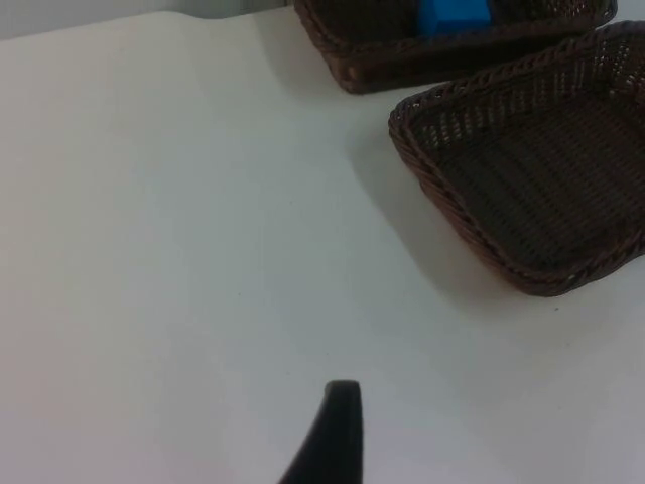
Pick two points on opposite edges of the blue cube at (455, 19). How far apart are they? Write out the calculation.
Physical span ≈ 6.5 cm
Edge pixels: (418, 19), (490, 19)
Span in pixels = 490 - 418 = 72 px
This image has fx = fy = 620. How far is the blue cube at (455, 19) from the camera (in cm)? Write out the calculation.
Distance = focal length × physical span / span in pixels = 620 × 6.5 / 72 = 56.0 cm
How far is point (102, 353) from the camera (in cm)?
42.3
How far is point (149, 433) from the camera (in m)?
0.397
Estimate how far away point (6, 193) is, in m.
0.488
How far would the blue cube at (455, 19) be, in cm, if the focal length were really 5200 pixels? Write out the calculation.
Distance = focal length × physical span / span in pixels = 5200 × 6.5 / 72 = 469.4 cm
